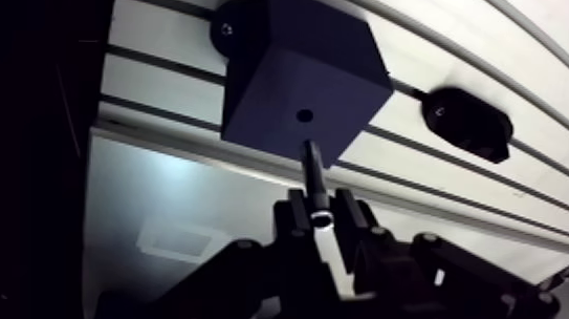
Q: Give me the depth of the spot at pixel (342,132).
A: 9.3 inches
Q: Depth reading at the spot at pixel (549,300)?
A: 3.8 inches
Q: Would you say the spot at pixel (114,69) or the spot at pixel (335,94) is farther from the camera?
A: The spot at pixel (114,69)
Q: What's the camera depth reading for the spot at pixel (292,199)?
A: 6.5 inches
